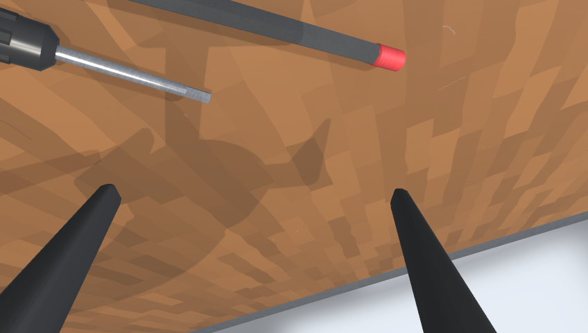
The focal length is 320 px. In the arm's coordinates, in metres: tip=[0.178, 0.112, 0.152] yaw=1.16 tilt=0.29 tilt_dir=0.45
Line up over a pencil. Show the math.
Pencil: pixel (284, 30)
Where the gripper would land: (235, 73)
Offset right in the image: about 0.020 m
Offset up in the image: about 0.022 m
Image right, in the arm's axes = (cos(yaw), sin(yaw)) = (cos(1.16), sin(1.16)) = (0.399, 0.917)
Image up, in the arm's axes = (-sin(yaw), cos(yaw)) = (-0.917, 0.399)
Move = offset right * image right + offset up * image up = 0.020 * (0.399, 0.917) + 0.022 * (-0.917, 0.399) = (-0.012, 0.027) m
New position = tip + move = (0.178, 0.112) + (-0.012, 0.027) = (0.166, 0.139) m
Distance to move = sqrt((-0.012)^2 + 0.027^2) = 0.030 m
Lined up to begin with (within 0.02 m)? 0.030 >= 0.02, so no
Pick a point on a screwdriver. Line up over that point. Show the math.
Screwdriver: pixel (46, 49)
Where the gripper would land: (235, 73)
Offset right in the image: about -0.054 m
Offset up in the image: about 0.026 m
Image right, in the arm's axes = (cos(yaw), sin(yaw)) = (cos(1.16), sin(1.16)) = (0.399, 0.917)
Image up, in the arm's axes = (-sin(yaw), cos(yaw)) = (-0.917, 0.399)
Move = offset right * image right + offset up * image up = -0.054 * (0.399, 0.917) + 0.026 * (-0.917, 0.399) = (-0.045, -0.039) m
New position = tip + move = (0.178, 0.112) + (-0.045, -0.039) = (0.133, 0.073) m
Distance to move = sqrt((-0.045)^2 + (-0.039)^2) = 0.060 m
Lined up to begin with (within 0.02 m)? 0.060 >= 0.02, so no
